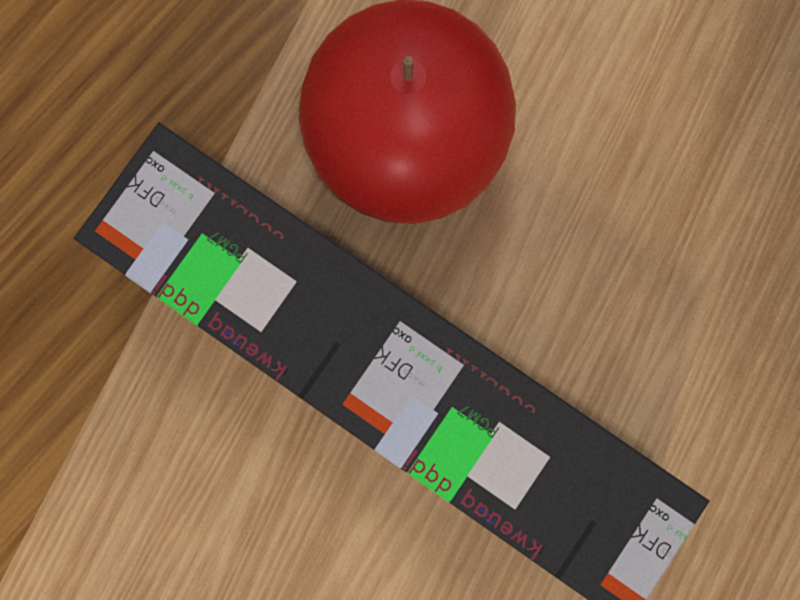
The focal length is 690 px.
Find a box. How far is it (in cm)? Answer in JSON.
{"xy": [392, 371], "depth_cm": 20.7}
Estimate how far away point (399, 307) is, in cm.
20.8
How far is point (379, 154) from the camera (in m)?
0.19
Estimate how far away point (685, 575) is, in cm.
24.0
